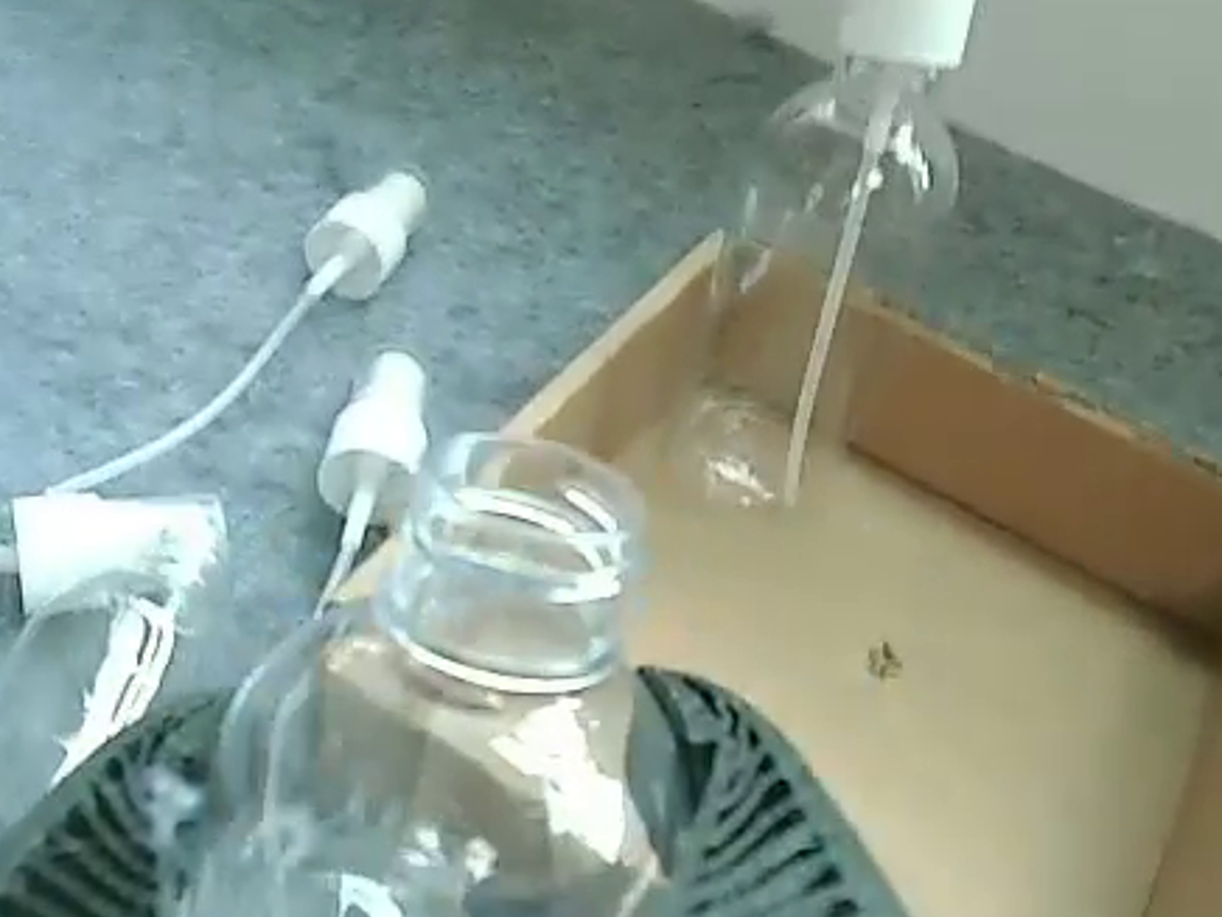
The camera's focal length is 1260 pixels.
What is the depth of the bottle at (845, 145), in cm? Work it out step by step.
Actual span ≈ 3.8 cm
Opposite edges: (774, 113), (953, 193)
Span in the image = √((953 − 774)² + (193 − 113)²) = 196 px
Distance from the camera = focal length × actual span / span in the image = 1260 × 3.8 / 196 = 24.4 cm
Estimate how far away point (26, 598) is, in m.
0.248
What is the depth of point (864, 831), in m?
0.247
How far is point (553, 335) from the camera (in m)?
0.338
